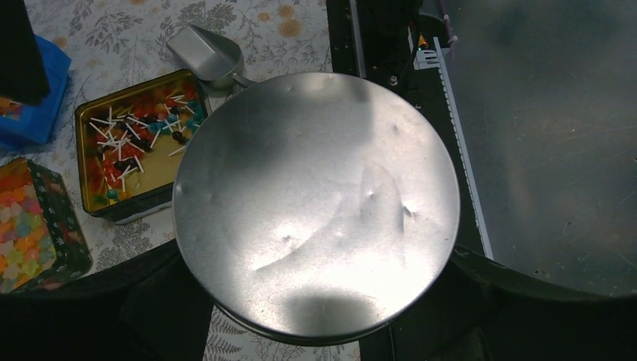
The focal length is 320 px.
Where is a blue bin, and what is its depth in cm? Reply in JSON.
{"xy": [27, 131], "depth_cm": 43.8}
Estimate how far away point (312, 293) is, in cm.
8.0
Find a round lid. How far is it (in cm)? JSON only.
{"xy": [317, 195], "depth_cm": 9.0}
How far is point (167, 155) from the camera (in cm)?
46.0
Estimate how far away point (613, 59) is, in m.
0.467
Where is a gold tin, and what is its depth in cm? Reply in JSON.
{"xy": [149, 97], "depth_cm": 47.5}
